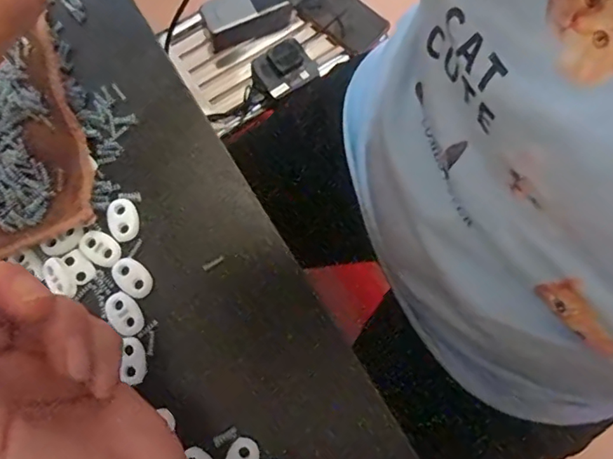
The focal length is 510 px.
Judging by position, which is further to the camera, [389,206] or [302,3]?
[302,3]

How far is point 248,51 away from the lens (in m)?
0.773

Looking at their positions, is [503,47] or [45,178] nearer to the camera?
[503,47]

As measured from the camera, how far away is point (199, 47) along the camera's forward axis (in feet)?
2.559

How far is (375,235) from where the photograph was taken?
0.386 m

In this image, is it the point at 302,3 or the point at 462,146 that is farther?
the point at 302,3

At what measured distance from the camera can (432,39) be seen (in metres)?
0.273

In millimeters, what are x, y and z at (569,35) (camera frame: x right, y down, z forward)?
(100, -74, 204)

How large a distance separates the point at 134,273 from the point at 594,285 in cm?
21.7

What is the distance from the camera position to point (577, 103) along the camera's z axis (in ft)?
0.679

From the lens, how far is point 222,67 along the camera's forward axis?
773 mm

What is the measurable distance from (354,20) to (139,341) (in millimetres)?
651

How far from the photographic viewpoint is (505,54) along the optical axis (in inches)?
8.93

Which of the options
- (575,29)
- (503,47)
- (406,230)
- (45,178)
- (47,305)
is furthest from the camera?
(406,230)

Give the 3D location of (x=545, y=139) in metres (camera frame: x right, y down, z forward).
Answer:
(0.100, -0.038, 0.224)

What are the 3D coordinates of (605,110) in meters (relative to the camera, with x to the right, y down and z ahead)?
(0.110, -0.044, 0.199)

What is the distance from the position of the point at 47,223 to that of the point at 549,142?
9.33 inches

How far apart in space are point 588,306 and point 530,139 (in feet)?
0.284

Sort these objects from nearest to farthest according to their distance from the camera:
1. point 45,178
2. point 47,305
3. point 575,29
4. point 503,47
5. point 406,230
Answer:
point 47,305 → point 575,29 → point 503,47 → point 45,178 → point 406,230

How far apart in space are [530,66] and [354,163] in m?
0.215

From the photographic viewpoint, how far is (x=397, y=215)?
14.04 inches

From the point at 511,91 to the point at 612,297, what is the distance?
10.0cm

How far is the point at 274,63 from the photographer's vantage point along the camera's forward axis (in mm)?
716
